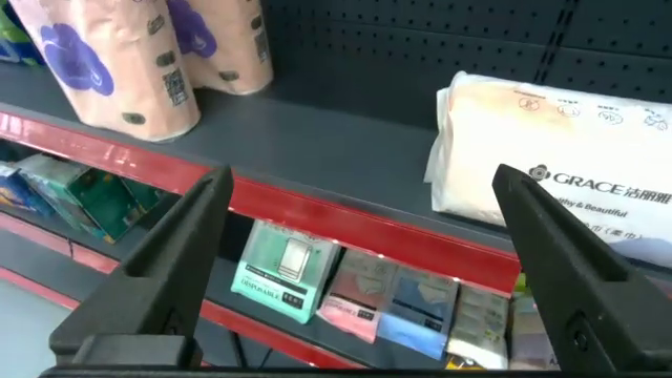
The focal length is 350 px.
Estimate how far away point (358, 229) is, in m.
0.320
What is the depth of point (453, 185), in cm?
26.8
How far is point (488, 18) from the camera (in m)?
0.439
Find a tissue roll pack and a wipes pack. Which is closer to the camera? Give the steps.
Tissue roll pack: at (589, 141), depth ≈ 21.7 cm
Wipes pack: at (288, 257), depth ≈ 68.9 cm
Compare the depths: 21.7 < 68.9
Closer to the camera: tissue roll pack
